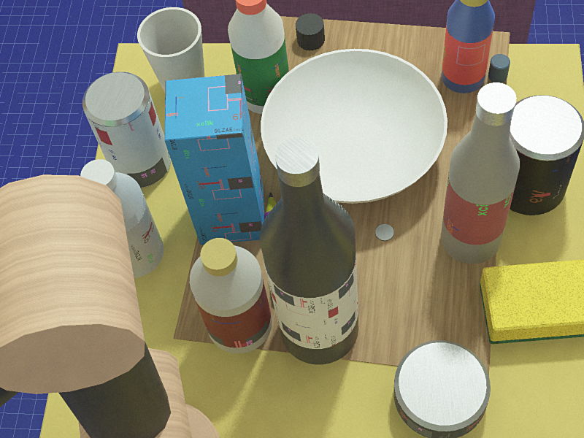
(1) For this image, determine the depth of the coin seen at (384, 232).
a: 176.1 cm
b: 95.0 cm
c: 51.3 cm
d: 326.2 cm
Solution: b
(2) Estimate how far from the lens point (97, 264) is.
a: 29.5 cm
b: 49.2 cm
Solution: b
(3) 200 cm: is the can seen at (127, 126) farther than that from the camera?
a: Yes
b: No
Solution: b
(4) Straight-line distance, the can seen at (127, 126) to the box seen at (214, 156)?
a: 25.0 cm
b: 12.8 cm
Solution: b
(5) Which one is closer to the lens, the box seen at (214, 156) or point (412, 89), in this image?
a: point (412, 89)
b: the box seen at (214, 156)
Solution: b
(6) Where along the depth axis is the bottle seen at (258, 50), counting from the camera?
a: 94.3 cm
b: 45.6 cm
c: 195.1 cm
Solution: a
